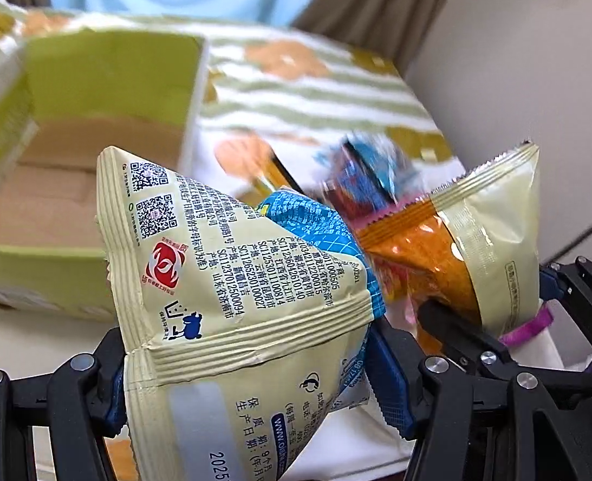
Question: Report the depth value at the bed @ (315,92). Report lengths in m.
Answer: roughly 0.889 m

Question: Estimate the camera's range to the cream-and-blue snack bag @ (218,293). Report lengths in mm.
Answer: roughly 70 mm

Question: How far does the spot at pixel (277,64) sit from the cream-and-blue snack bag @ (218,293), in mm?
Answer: roughly 1024 mm

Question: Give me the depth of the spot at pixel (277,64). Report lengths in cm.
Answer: roughly 93.0 cm

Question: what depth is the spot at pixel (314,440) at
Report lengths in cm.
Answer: roughly 23.8 cm

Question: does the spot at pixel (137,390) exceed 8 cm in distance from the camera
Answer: no

